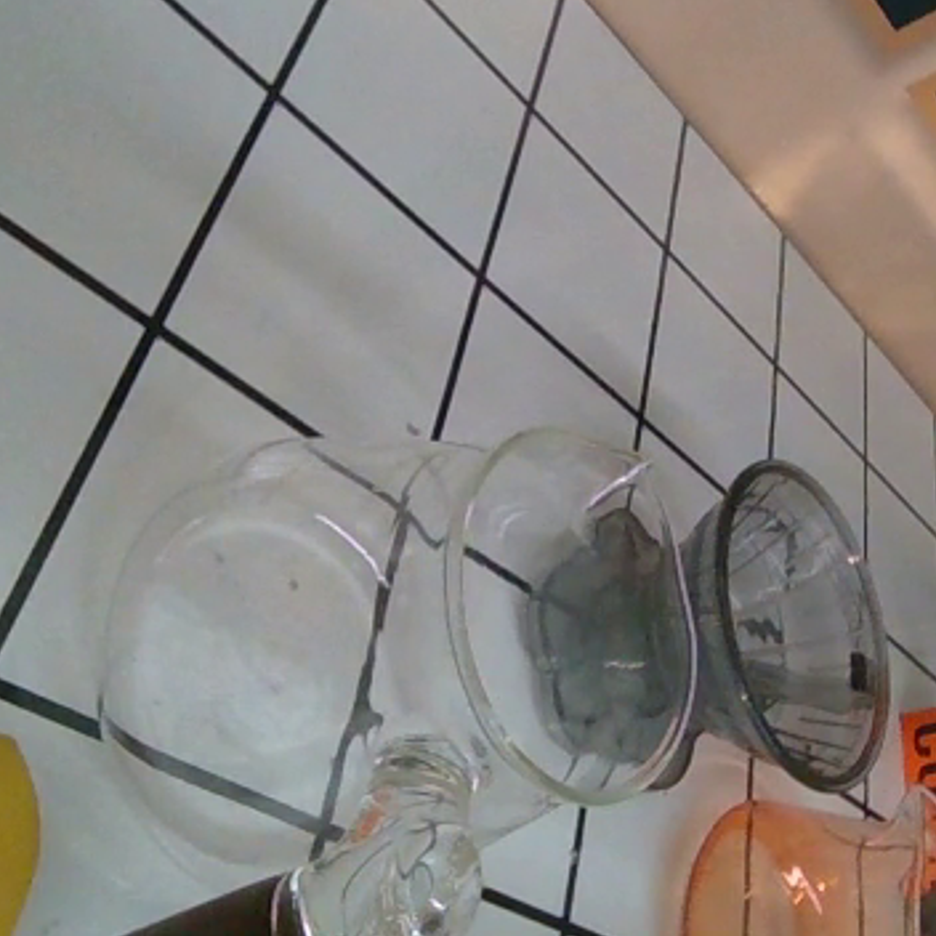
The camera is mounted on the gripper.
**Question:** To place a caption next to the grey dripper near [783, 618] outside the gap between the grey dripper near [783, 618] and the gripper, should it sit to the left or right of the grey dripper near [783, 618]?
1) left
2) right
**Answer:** 2

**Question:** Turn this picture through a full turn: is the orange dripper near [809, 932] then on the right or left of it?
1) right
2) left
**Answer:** 1

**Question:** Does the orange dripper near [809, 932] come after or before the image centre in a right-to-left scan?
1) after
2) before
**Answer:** 2

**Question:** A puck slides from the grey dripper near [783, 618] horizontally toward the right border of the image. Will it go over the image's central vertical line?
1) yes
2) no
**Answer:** 2

